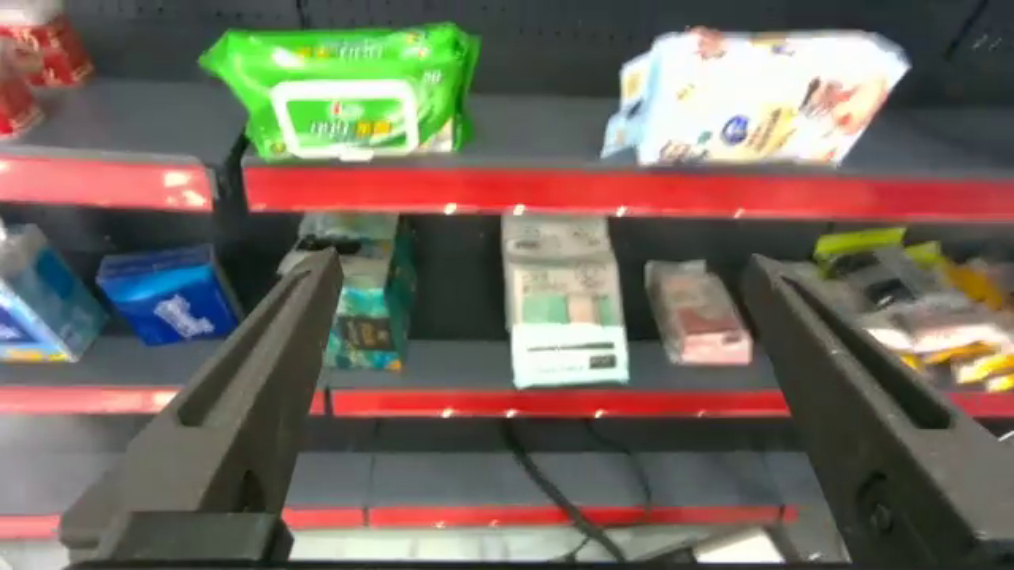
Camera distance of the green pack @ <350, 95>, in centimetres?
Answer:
42.5 cm
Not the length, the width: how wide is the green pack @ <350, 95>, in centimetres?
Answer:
10.6 cm
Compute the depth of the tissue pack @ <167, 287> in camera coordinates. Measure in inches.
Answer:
29.3 in
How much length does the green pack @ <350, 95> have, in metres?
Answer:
0.185 m
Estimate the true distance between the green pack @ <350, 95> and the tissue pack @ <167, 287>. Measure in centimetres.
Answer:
50.3 cm
